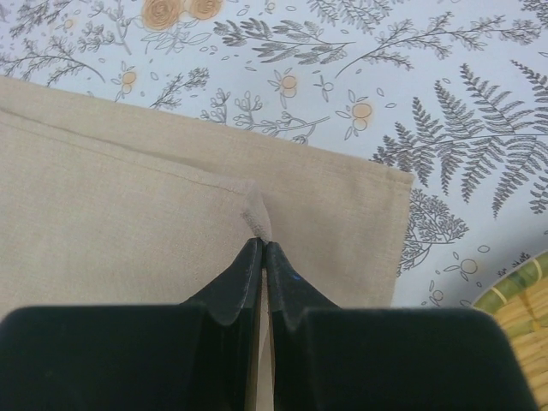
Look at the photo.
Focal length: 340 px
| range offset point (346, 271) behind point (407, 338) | 0.19 m |
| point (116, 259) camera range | 0.25 m |
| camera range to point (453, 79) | 0.22 m |
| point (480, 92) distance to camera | 0.22 m |
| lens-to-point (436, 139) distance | 0.22 m |
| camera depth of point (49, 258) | 0.26 m |
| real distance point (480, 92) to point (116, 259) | 0.28 m |
